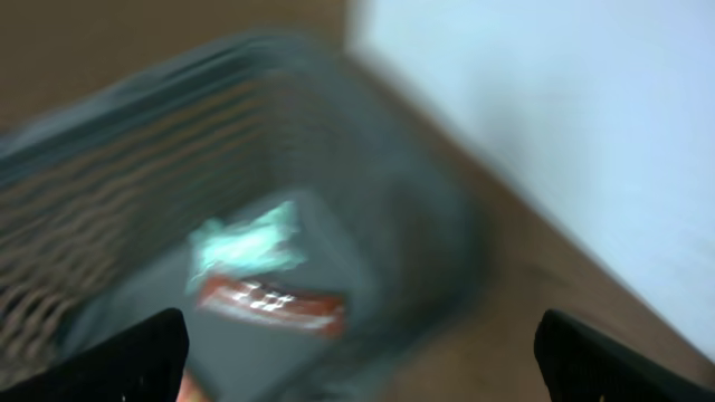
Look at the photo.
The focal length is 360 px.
Which direction, left or right, do you sweep the teal packet located at (239, 250) to get it farther from the gripper, as the camera sees it? Answer: left
Gust hitting the red foil packet located at (247, 300) on its outward-facing side: would it move right or left in the photo? Answer: right
